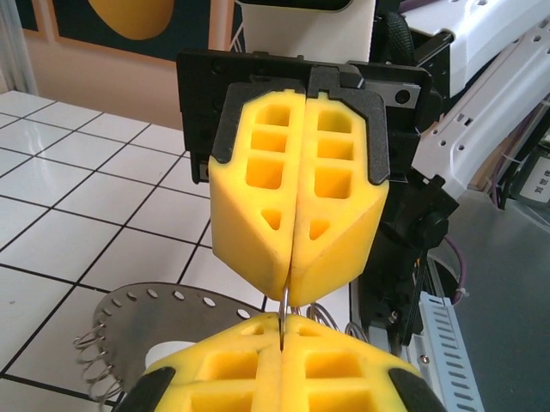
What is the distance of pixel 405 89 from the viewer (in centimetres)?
13.7

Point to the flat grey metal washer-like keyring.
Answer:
[150,307]

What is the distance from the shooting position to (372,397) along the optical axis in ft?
0.189

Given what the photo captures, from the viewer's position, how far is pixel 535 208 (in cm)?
65.3

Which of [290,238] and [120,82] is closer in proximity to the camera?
[290,238]

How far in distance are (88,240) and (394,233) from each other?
36.2cm

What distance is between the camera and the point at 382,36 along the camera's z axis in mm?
205

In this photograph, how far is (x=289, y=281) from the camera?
8.2 cm

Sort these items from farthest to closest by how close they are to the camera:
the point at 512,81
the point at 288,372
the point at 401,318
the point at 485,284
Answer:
the point at 485,284 > the point at 401,318 > the point at 512,81 > the point at 288,372

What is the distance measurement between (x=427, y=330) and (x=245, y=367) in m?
0.383

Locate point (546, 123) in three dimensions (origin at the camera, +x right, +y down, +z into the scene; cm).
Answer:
(46.7, -14.5, 57.6)

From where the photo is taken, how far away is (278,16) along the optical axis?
0.440 feet

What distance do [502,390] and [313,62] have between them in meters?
0.396

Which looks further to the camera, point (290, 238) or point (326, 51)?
point (326, 51)

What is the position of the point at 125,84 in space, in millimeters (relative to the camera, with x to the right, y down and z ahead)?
(-310, -260, 709)

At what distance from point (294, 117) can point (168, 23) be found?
2.133 feet

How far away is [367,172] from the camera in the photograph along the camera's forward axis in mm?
95

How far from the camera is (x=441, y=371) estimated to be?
0.352 metres
